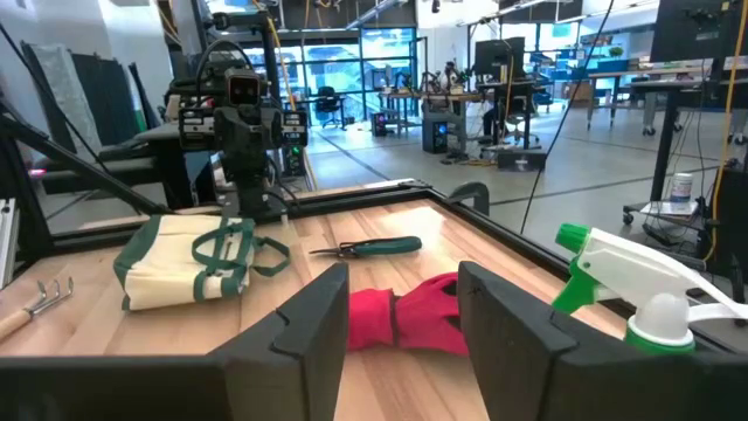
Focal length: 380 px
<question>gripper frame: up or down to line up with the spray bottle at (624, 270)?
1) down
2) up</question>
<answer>1) down</answer>
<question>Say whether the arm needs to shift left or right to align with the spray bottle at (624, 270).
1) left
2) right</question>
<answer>2) right</answer>
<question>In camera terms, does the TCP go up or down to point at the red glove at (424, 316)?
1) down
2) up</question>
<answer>1) down</answer>
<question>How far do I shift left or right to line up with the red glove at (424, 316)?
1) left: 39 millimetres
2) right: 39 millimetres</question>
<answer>2) right: 39 millimetres</answer>
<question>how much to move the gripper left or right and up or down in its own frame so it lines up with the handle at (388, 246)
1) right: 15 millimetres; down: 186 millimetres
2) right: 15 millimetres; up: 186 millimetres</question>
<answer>1) right: 15 millimetres; down: 186 millimetres</answer>
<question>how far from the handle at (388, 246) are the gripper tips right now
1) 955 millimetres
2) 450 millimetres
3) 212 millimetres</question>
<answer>2) 450 millimetres</answer>
